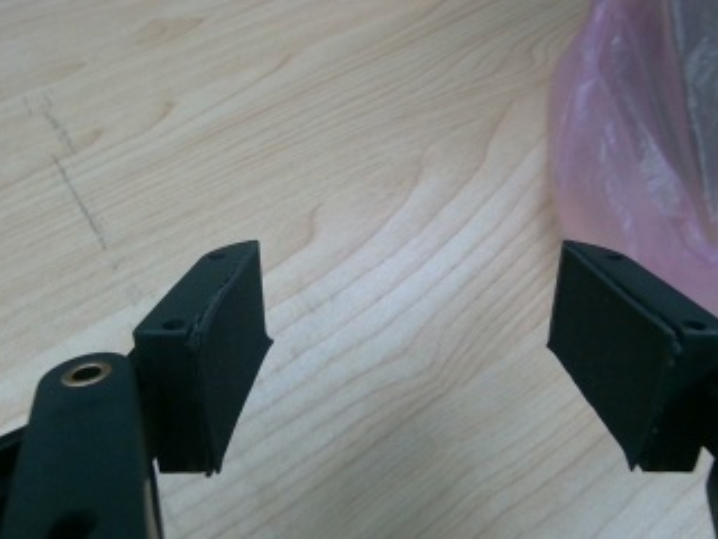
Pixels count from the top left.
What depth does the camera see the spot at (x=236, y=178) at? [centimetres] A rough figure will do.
20 centimetres
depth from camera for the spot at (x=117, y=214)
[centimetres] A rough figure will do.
19 centimetres
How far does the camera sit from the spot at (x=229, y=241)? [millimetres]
178 millimetres
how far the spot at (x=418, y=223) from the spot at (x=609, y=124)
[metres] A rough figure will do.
0.10 metres
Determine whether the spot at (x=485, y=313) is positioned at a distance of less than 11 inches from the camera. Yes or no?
yes
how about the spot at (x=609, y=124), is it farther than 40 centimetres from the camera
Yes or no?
no
